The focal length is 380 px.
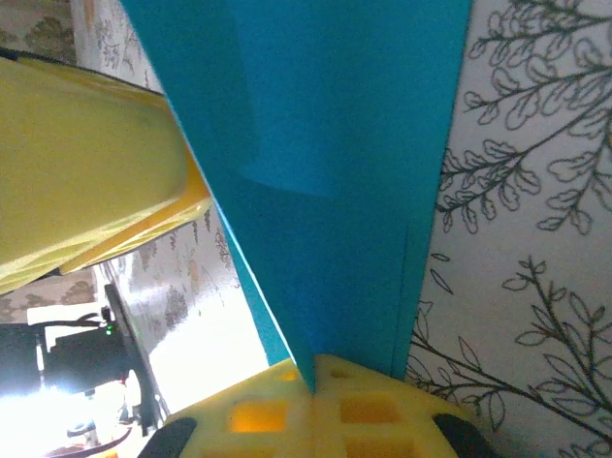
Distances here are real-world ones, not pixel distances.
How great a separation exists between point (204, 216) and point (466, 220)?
4.98 inches

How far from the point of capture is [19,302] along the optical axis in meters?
0.643

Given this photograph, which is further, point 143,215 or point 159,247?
point 159,247

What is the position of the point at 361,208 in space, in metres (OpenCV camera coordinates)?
(0.011, -0.004, 0.077)

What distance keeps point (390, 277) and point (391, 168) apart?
0.021m

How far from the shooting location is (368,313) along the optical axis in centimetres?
8.1

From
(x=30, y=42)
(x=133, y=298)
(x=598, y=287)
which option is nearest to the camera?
(x=598, y=287)

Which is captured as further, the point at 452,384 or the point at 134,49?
the point at 134,49

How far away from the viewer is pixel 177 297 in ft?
0.728

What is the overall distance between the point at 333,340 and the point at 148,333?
270 millimetres

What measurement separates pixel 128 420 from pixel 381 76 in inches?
16.86

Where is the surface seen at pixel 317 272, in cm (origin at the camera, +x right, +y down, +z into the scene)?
(0.3, 1.0, 8.6)

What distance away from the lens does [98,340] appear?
39.5cm

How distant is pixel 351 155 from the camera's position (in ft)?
0.248

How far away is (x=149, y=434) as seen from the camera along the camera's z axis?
363 millimetres

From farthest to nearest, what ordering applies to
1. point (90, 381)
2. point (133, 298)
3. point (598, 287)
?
1. point (90, 381)
2. point (133, 298)
3. point (598, 287)

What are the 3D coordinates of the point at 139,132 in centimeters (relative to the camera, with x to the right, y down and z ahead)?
(-2.9, -1.7, 6.5)

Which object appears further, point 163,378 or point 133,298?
point 133,298

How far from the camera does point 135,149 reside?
65mm

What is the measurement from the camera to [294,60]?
2.92 inches

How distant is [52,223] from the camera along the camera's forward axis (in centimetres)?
6.1

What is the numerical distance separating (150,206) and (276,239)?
0.095 feet
